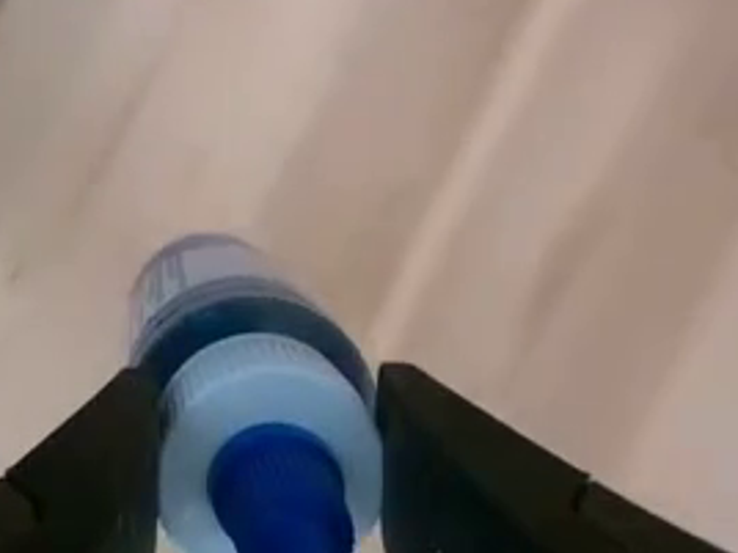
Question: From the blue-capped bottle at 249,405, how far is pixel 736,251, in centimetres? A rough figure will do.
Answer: 25 centimetres

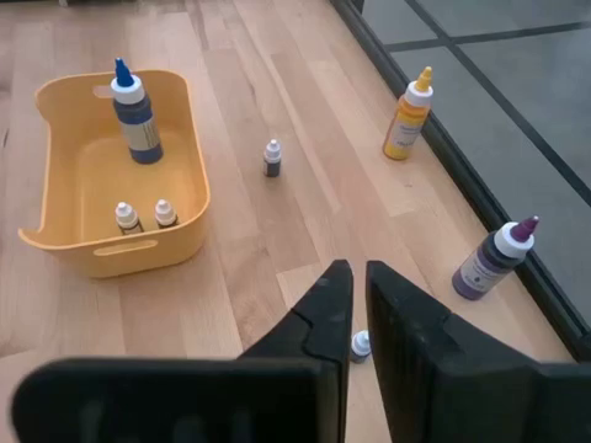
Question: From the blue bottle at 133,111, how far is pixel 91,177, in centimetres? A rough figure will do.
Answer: 9 centimetres

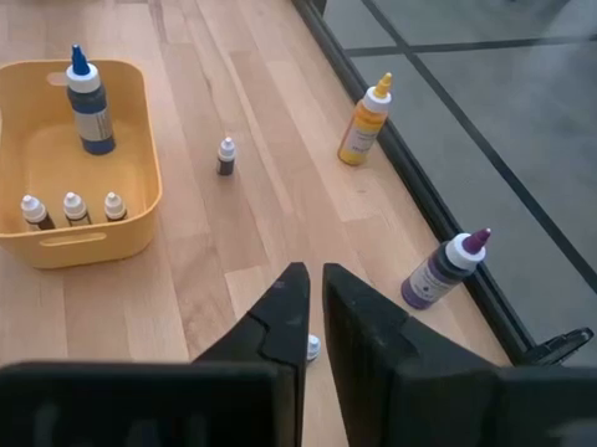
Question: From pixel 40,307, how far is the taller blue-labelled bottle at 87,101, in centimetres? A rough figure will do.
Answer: 19 centimetres

